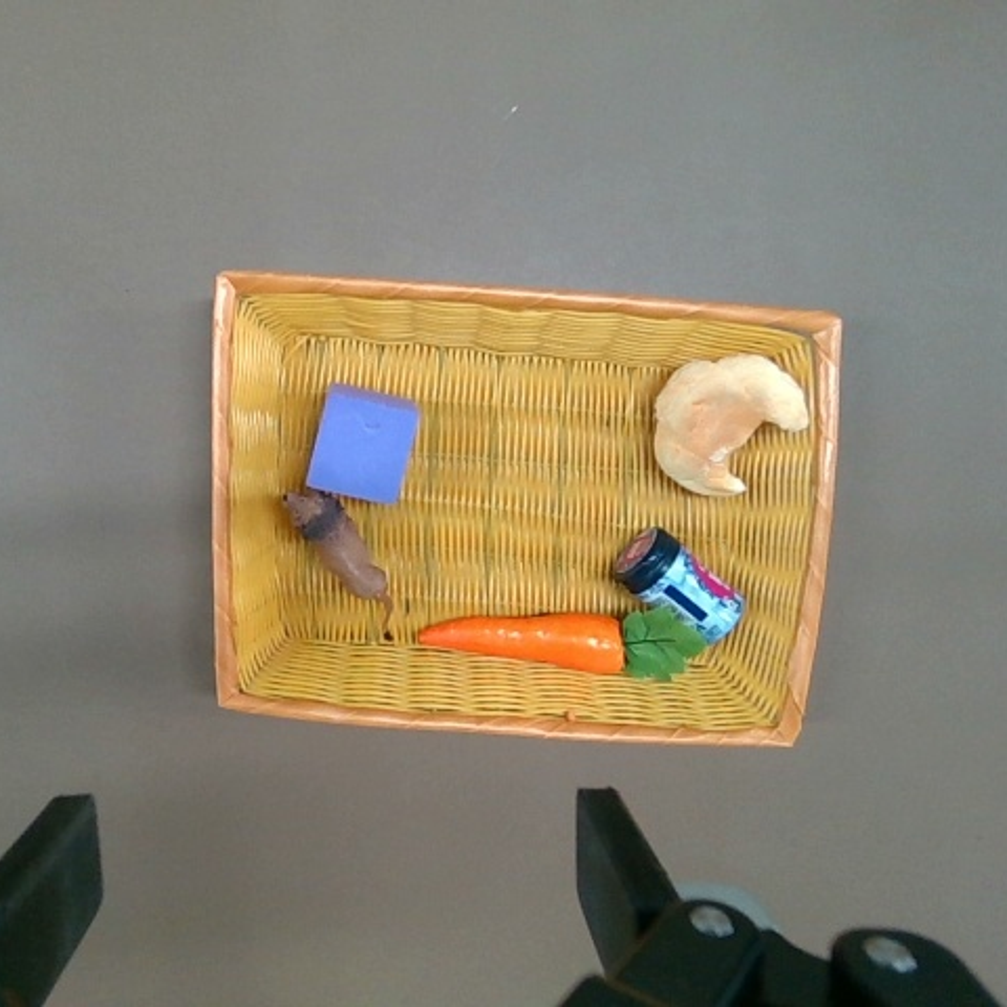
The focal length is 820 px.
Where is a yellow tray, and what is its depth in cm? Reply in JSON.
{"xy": [256, 485], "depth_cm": 54.1}
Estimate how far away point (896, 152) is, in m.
0.54
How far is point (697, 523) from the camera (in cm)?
56.9
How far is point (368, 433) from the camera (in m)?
0.51
